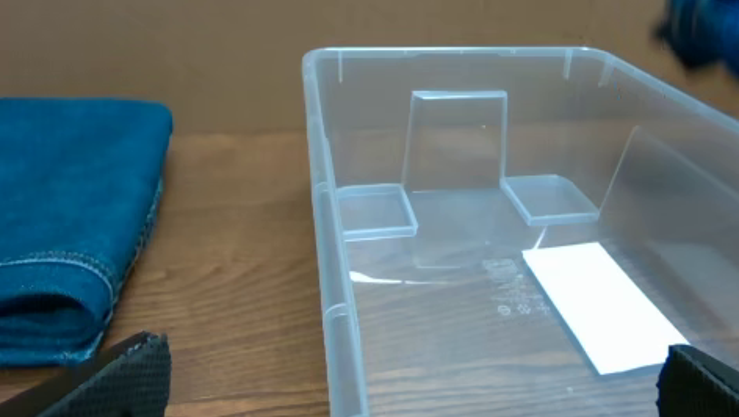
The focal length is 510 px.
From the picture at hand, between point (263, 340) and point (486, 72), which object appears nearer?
point (263, 340)

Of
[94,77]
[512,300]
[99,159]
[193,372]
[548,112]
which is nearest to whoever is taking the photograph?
[193,372]

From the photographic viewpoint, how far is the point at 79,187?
380mm

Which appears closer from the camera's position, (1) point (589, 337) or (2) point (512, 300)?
(1) point (589, 337)

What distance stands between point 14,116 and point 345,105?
29.0 centimetres

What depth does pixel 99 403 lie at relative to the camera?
0.264 feet

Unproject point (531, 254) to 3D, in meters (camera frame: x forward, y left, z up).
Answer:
(0.401, -0.131, -0.037)

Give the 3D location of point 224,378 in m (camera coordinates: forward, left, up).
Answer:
(0.309, 0.083, -0.099)

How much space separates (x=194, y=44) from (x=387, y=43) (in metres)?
0.209

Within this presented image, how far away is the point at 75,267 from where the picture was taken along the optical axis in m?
0.300

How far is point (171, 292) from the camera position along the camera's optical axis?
372mm

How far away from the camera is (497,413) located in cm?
28.5

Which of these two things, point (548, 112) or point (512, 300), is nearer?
point (512, 300)

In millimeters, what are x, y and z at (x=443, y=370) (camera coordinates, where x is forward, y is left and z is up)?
(309, -46, -98)

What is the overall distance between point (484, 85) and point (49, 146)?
36.8 cm

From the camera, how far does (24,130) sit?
0.449m

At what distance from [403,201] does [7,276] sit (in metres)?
0.288

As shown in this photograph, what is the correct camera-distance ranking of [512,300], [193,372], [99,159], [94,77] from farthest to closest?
[94,77]
[99,159]
[512,300]
[193,372]

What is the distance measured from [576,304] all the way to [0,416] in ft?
1.142

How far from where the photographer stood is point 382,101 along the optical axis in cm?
43.8

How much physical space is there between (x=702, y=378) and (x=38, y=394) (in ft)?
0.323

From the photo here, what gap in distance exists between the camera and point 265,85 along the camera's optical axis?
23.07 inches

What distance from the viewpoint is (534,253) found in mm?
403
